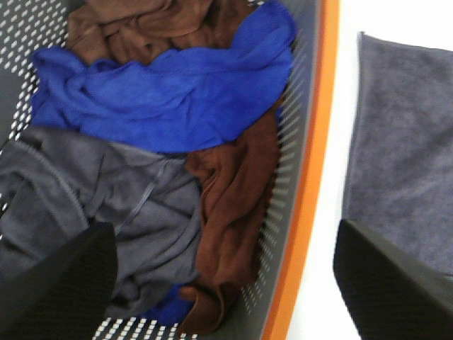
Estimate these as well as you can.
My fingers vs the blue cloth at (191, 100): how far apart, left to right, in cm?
3.2 left
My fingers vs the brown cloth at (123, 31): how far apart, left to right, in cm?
9.9 left
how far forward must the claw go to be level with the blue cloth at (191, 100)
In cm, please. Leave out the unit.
26.3
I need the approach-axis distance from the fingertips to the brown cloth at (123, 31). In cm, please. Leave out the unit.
28.0
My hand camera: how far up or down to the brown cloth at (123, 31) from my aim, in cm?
6.2 up
